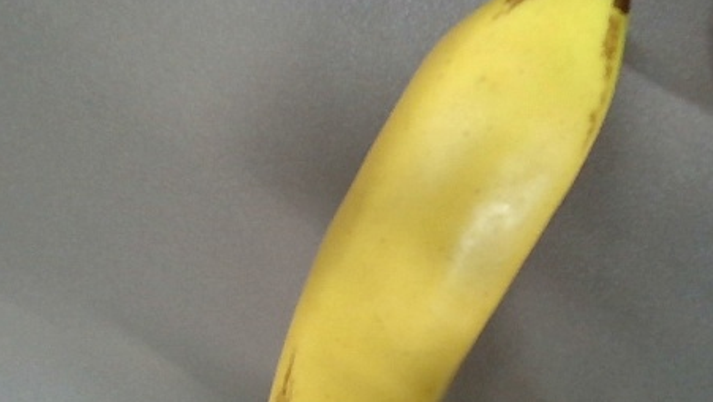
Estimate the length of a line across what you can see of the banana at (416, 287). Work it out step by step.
Real span: about 3.4 cm
Endpoints: (319, 248), (489, 317)
Span in pixels = sqrt((489 - 319)^2 + (317 - 248)^2) = 183 px
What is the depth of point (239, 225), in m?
0.177
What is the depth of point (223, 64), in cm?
16.2
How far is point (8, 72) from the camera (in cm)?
17.3
